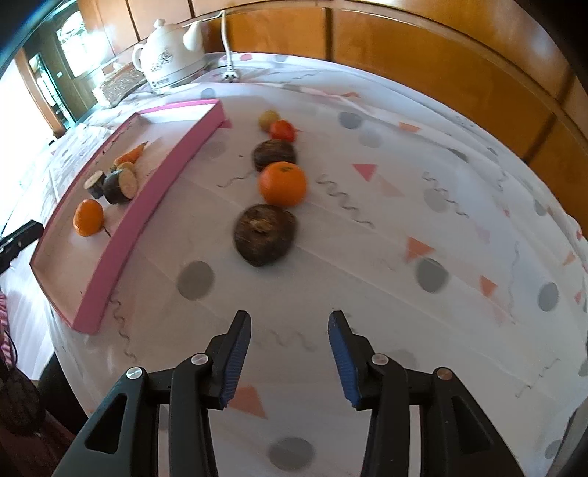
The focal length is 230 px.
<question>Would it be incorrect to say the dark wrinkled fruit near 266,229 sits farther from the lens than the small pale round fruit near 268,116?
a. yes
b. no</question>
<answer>a</answer>
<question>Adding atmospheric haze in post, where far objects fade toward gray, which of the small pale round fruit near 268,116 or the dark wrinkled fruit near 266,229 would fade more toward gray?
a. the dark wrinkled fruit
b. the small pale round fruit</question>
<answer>b</answer>
